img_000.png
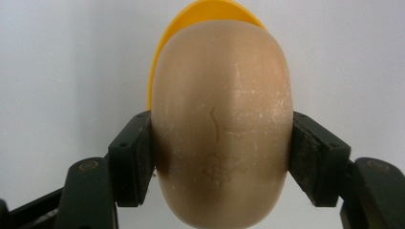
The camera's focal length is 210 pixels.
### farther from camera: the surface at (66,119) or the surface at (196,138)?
surface at (66,119)

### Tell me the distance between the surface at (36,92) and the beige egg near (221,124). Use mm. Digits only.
161

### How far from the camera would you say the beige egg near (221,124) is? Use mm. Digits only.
71

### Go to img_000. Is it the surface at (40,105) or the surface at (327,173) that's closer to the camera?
surface at (327,173)

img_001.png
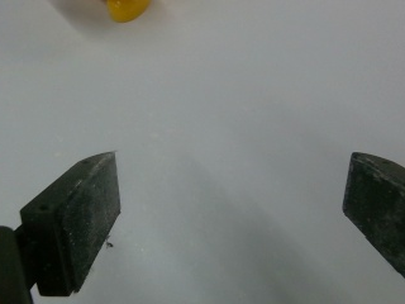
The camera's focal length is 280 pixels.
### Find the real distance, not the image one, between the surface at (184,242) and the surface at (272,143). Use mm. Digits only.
77

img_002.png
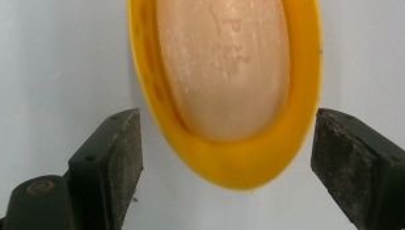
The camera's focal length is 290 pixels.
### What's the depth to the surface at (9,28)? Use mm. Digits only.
163

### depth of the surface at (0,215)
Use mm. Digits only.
180

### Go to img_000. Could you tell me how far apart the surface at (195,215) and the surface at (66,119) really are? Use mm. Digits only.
136

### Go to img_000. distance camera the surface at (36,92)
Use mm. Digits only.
158

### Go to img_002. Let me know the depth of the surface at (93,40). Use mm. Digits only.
164

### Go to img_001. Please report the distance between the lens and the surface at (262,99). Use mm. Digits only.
184

